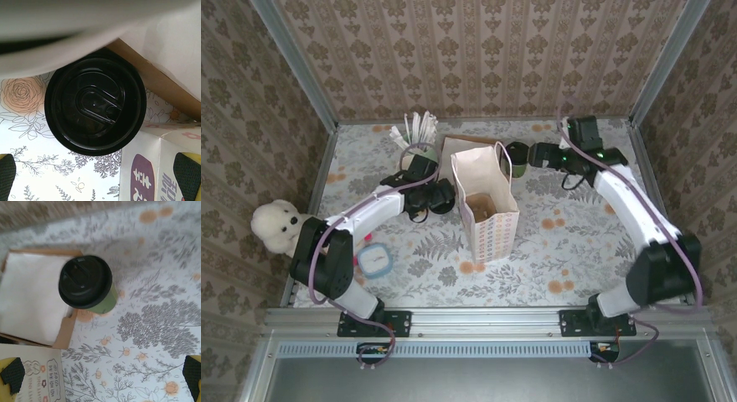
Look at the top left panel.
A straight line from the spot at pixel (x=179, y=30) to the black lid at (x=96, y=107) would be 10.3 cm long.
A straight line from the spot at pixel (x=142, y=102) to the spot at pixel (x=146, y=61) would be 3.7 cm long.
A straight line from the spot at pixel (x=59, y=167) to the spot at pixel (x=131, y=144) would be 7.9 cm long.
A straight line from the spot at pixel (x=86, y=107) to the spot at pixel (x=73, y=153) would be 5.5 cm long.
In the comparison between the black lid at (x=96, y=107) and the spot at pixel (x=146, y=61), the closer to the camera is the spot at pixel (x=146, y=61).
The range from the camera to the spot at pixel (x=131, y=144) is 17.6 cm.
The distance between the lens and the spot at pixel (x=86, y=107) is 15.3 cm.
